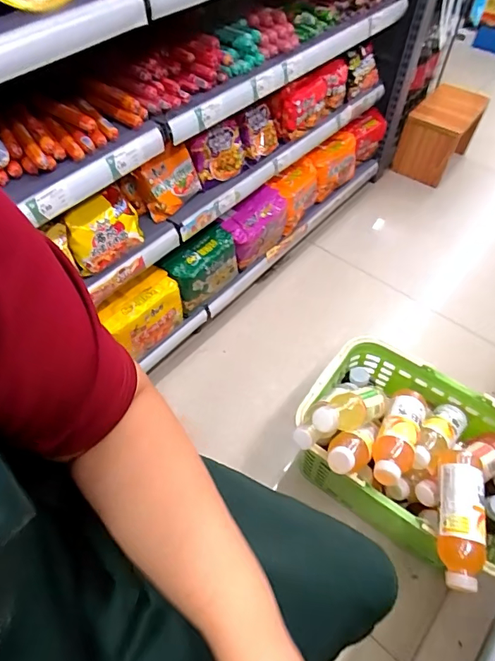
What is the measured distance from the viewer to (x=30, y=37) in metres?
0.520

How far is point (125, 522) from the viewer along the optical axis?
299mm

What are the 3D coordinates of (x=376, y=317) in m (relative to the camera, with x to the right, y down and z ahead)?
(0.390, -0.040, 1.314)

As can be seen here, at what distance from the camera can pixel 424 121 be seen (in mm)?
1451

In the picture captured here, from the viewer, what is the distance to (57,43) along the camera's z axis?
543mm

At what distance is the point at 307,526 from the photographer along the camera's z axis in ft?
1.488

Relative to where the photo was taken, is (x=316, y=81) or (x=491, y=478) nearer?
(x=491, y=478)

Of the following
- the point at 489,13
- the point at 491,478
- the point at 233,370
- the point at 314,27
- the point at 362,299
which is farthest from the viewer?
the point at 489,13

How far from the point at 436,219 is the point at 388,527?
119.4 cm

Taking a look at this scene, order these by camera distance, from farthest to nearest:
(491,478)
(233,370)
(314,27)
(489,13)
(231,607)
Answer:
(489,13), (233,370), (314,27), (491,478), (231,607)

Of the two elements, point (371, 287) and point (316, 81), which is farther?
point (371, 287)

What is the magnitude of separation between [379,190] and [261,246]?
0.731 m

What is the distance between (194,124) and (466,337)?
0.924 meters

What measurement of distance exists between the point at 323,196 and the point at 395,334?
469mm

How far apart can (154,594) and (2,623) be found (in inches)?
5.84

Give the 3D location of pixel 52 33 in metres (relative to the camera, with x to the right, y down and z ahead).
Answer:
(-0.246, -0.375, 0.531)

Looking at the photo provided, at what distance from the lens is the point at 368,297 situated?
4.422ft

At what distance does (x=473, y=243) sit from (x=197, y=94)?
4.096 ft

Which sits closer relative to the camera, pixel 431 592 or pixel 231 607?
pixel 231 607

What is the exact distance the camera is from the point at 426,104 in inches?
60.15

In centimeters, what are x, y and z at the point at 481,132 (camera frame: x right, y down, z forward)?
(116.0, -98.5, 216.8)

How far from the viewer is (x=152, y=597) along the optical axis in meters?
0.350

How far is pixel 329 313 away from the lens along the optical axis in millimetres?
1328
